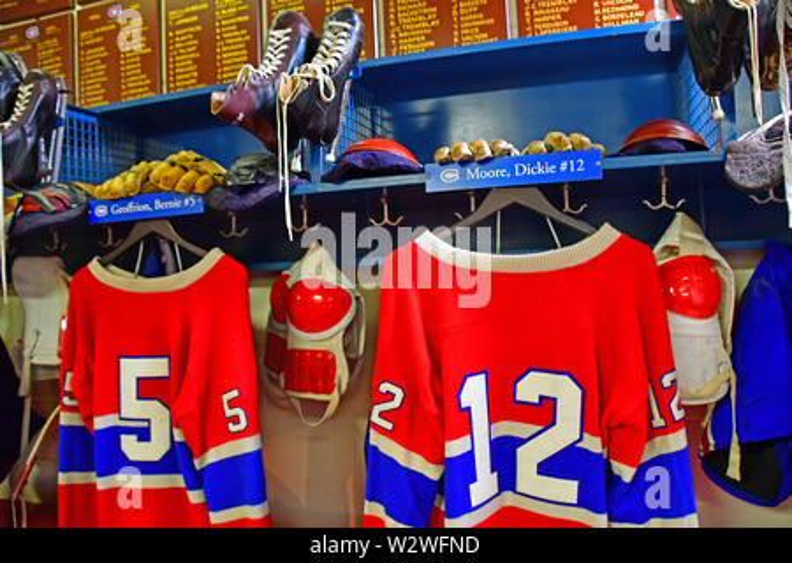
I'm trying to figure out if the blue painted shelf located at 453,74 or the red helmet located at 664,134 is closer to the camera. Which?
The red helmet is the nearer one.
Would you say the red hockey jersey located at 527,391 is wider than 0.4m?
Yes.
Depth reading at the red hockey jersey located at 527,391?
The depth is 1.29m.
